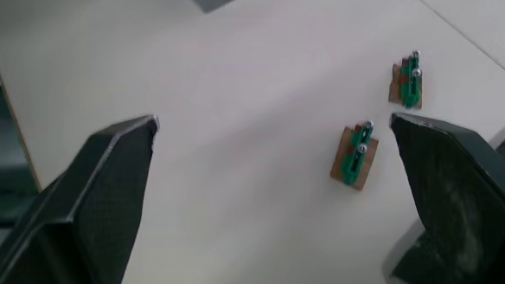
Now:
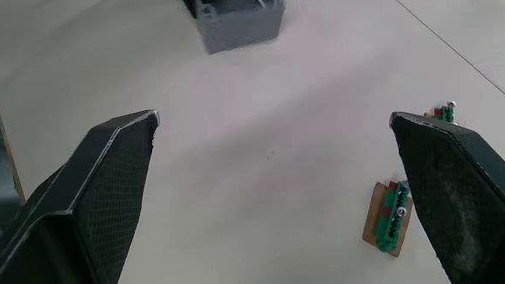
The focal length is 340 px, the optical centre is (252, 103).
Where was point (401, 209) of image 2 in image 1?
[362, 147]
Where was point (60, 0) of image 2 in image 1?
out of view
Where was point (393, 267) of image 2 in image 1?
[355, 198]
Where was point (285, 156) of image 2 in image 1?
[260, 105]
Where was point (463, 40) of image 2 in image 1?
out of view
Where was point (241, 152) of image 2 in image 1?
[220, 103]
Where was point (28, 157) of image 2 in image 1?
[30, 114]
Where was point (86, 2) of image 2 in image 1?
out of view
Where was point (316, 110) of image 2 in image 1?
[290, 64]
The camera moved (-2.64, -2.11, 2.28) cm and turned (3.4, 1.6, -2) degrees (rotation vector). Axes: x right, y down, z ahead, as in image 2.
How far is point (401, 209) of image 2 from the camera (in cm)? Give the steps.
Match in image 1: (362, 147)
Lens distortion: small
Corrected for the turn = (362, 147) rotated by (-3.4, -1.6, 2) degrees = (351, 171)
Disparity in x = 351 − 401 = -50 px
Pixels from centre = 351 − 252 = 99 px
Depth = (focal length × move right − pixels from centre × move ahead) / disparity = (340 × (-2.64) − 99 × 2.28) / (-50) = (-897.6 − 225.72) / (-50) = -1123.32 / (-50) = 22.5 cm
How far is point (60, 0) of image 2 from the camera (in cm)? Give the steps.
Match in image 1: out of view, so can't triangulate
Depth ≈ 33.5 cm
